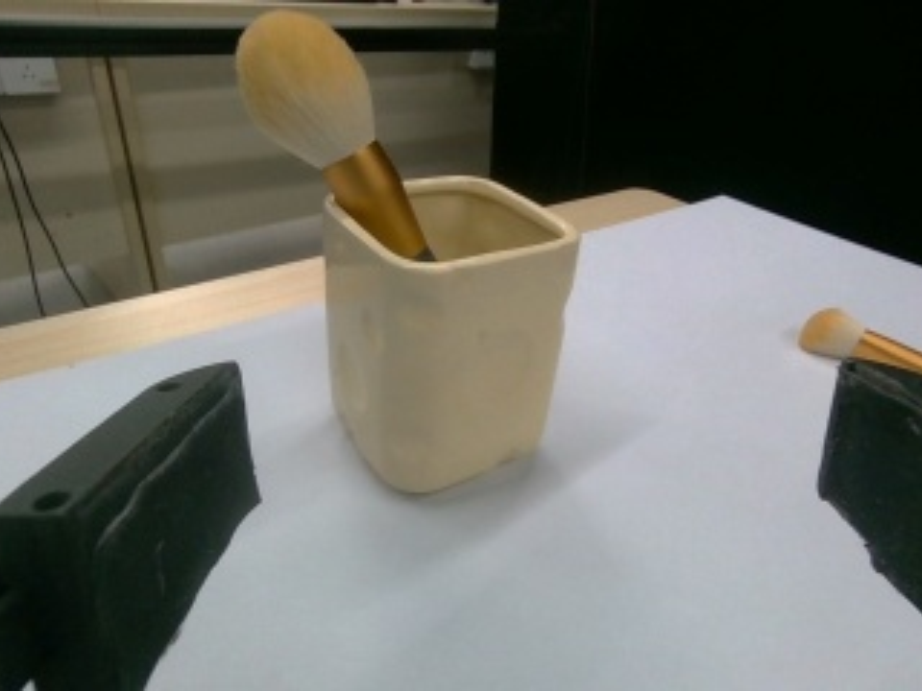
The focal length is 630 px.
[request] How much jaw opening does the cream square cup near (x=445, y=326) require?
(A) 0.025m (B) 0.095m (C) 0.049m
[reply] (B)
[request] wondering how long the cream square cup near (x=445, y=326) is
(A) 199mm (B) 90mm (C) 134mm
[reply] (C)
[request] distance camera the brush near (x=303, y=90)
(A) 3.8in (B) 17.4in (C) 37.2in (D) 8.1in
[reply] (D)
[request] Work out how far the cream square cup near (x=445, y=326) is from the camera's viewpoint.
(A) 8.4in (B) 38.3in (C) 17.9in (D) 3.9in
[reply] (A)
